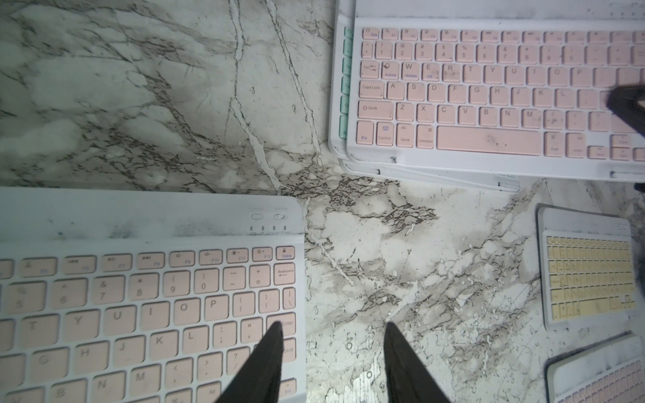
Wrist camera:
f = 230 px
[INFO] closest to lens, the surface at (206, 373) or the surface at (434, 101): The surface at (206, 373).
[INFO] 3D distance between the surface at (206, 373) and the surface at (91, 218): 0.110 m.
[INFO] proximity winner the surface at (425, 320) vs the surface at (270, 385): The surface at (270, 385).
